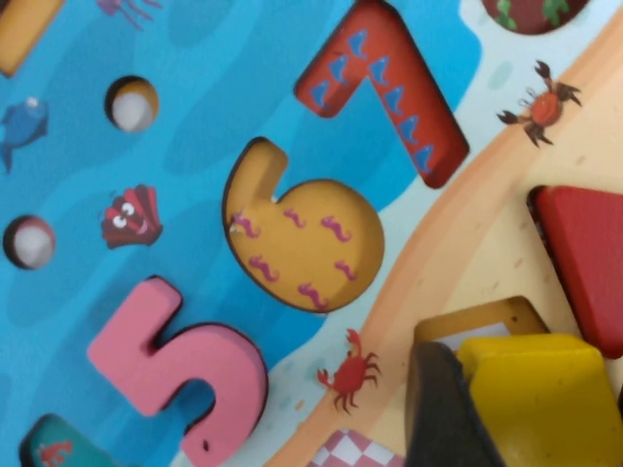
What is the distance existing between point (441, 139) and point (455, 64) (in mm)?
15

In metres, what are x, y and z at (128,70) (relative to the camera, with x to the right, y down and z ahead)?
(-0.038, -0.035, 0.122)

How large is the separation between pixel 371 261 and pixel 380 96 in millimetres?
34

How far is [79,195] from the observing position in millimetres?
124

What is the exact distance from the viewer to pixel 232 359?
0.115 m

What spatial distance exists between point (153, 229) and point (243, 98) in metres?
0.033

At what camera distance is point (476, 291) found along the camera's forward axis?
11.9 cm

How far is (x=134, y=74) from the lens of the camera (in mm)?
122

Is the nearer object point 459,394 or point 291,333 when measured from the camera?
point 459,394

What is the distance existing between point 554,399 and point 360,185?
0.053 metres

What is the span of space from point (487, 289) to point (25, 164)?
0.098 metres

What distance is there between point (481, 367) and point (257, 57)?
74 millimetres

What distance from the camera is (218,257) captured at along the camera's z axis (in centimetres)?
12.2

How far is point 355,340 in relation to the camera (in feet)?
0.396

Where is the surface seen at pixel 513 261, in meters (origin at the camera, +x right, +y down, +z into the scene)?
(0.040, 0.004, 0.118)

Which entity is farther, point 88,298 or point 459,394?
point 88,298

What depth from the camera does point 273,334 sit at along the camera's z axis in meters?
0.122

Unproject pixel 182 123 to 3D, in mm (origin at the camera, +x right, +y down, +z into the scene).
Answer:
(-27, -24, 122)

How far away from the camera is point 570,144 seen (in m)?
0.118

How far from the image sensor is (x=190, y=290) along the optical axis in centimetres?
12.2

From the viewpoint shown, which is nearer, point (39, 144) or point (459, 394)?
point (459, 394)
